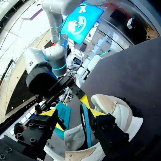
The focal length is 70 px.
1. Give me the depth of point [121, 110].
about 8.7 centimeters
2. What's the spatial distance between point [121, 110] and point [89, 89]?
about 50.4 centimeters
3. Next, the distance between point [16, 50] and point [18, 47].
about 35.7 centimeters
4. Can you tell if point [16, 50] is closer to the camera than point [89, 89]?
no
